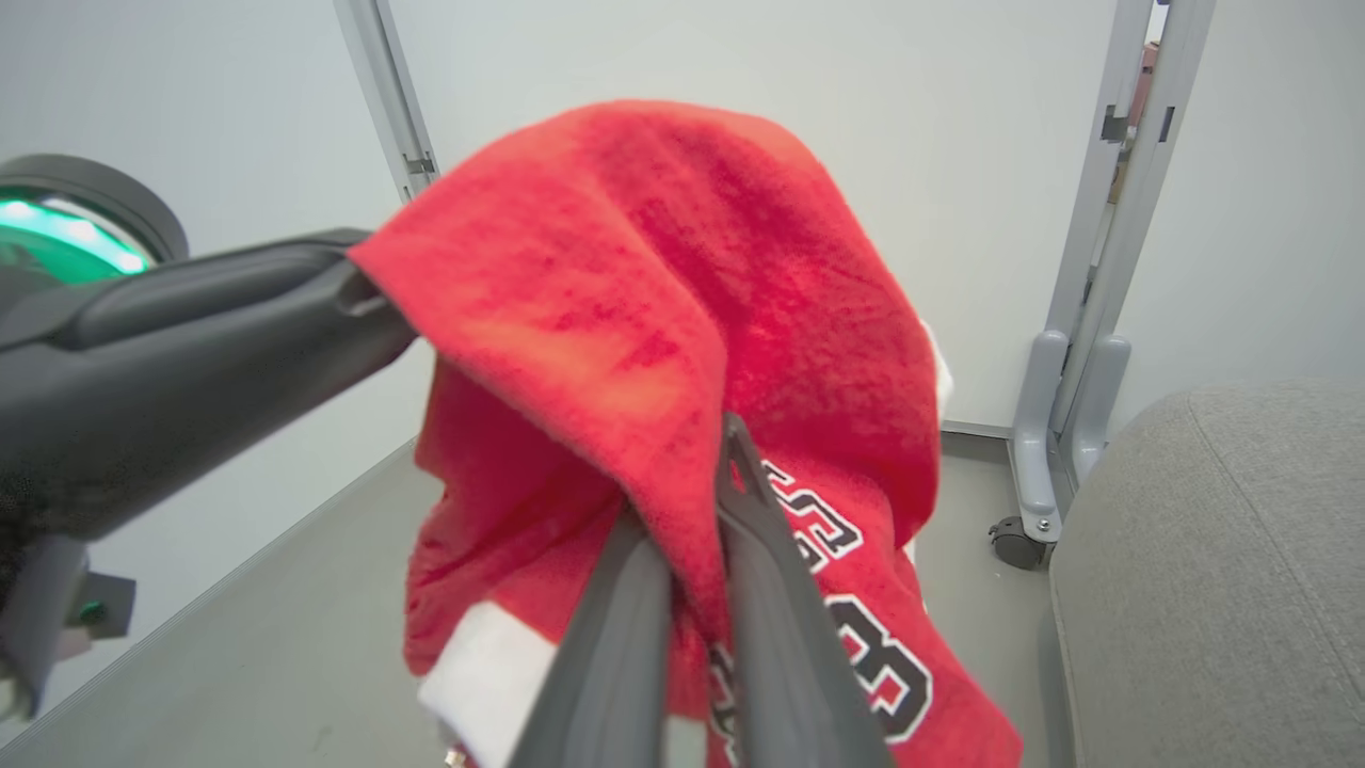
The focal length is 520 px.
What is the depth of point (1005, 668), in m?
0.53
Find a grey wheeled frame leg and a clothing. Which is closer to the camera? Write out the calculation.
Grey wheeled frame leg: at (1036, 526), depth ≈ 61.4 cm
Clothing: at (632, 270), depth ≈ 8.9 cm
Comparison: 8.9 < 61.4
Answer: clothing
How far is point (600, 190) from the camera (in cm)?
8.9
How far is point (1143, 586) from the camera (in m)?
0.33
